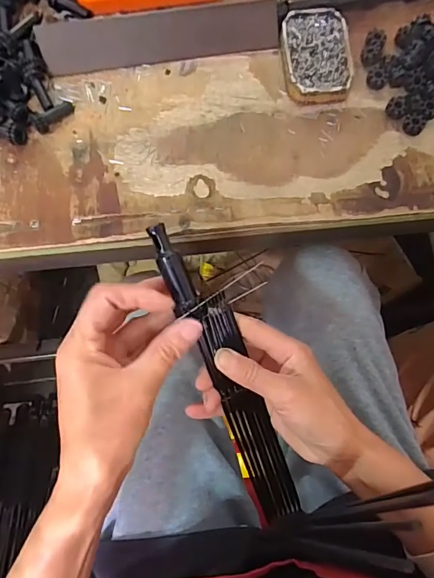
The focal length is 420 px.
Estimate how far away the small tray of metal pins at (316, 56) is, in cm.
40.2
